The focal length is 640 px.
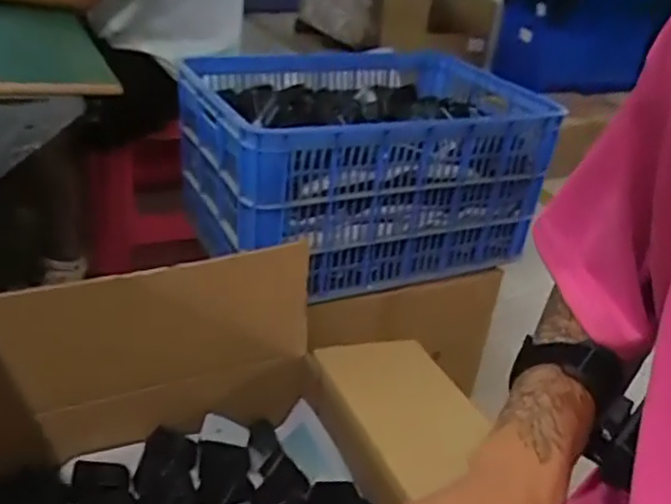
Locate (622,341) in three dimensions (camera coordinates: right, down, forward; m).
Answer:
(0.177, 0.055, 0.390)

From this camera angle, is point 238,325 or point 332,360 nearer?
point 238,325

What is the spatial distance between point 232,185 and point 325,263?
0.188m

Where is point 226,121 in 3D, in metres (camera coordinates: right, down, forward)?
(-0.157, -0.188, 0.926)

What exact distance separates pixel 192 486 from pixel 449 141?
61.4 cm

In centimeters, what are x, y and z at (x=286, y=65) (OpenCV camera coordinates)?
(-9.5, -36.2, 124.3)

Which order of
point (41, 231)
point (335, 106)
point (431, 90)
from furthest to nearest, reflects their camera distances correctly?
1. point (41, 231)
2. point (431, 90)
3. point (335, 106)

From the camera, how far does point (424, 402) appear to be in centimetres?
104.8

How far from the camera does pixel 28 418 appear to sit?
2.587ft

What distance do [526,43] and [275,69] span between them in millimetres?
1769

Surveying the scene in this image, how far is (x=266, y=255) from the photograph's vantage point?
2.682 ft

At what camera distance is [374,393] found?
101.1 centimetres

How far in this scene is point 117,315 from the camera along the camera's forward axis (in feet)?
2.533

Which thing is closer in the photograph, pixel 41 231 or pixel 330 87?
pixel 330 87

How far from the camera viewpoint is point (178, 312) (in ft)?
2.633

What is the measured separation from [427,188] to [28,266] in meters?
1.110

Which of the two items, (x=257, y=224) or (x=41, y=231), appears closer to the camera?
(x=257, y=224)

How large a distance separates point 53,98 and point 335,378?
562mm

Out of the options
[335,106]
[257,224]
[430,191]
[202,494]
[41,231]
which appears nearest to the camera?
[202,494]

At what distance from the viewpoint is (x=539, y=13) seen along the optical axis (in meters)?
2.682

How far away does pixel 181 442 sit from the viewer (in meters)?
0.864

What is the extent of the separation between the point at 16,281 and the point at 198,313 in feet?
3.362
